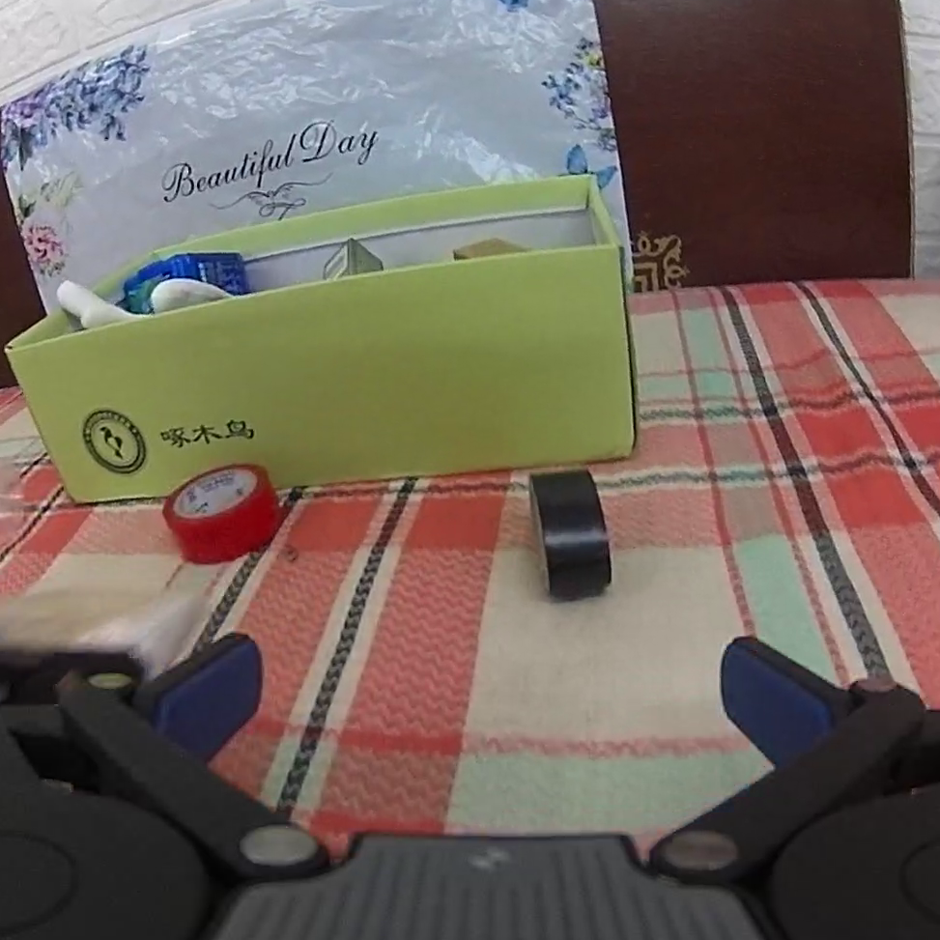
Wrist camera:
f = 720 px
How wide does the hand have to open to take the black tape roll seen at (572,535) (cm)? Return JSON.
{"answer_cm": 2.0}
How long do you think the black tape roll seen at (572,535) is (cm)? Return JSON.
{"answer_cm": 4.0}
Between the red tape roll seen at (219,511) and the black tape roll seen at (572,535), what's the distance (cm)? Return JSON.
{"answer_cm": 13.4}
